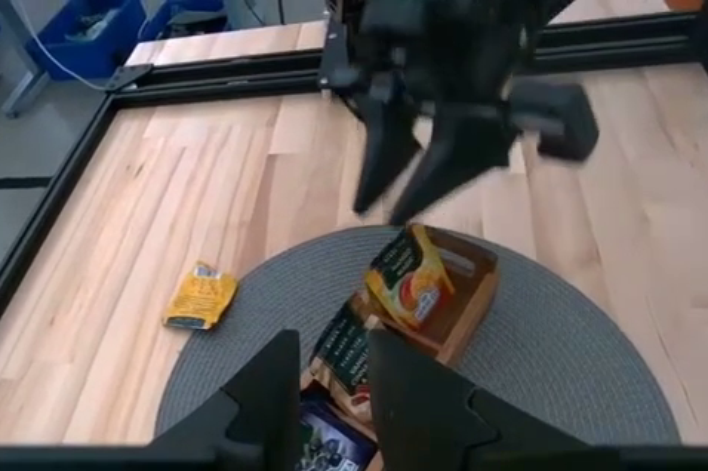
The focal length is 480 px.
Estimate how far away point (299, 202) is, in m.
0.514
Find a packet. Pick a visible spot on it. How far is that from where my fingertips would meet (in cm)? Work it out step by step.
Where the fingertips would meet: pixel (335, 354), depth ≈ 11.0 cm
Packet: pixel (411, 286), depth ≈ 35.6 cm
Ahead = object depth - fingertip depth = 35.6 - 11.0 = 24.6 cm
Right of the fingertips ≈ 7.9 cm
Down from the fingertips ≈ -0.7 cm
Straight-line distance = sqrt(ahead^2 + right^2 + down^2) = sqrt(24.6^2 + 7.9^2 + (-0.7)^2) = 25.8 cm
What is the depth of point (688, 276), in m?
0.380
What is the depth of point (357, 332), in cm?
32.8
